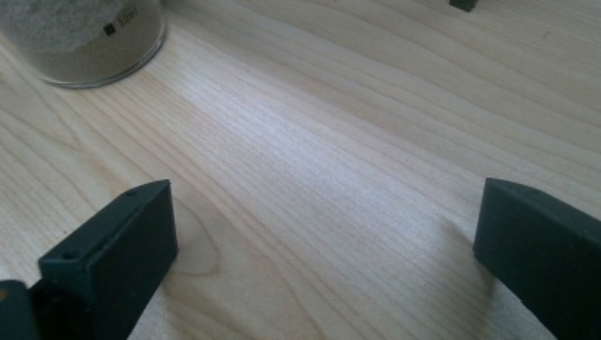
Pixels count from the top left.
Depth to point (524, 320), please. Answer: 85 mm.
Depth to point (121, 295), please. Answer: 60 mm.
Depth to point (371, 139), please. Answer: 110 mm.
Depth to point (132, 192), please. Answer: 74 mm.
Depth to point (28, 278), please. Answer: 87 mm.
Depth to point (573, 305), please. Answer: 58 mm.
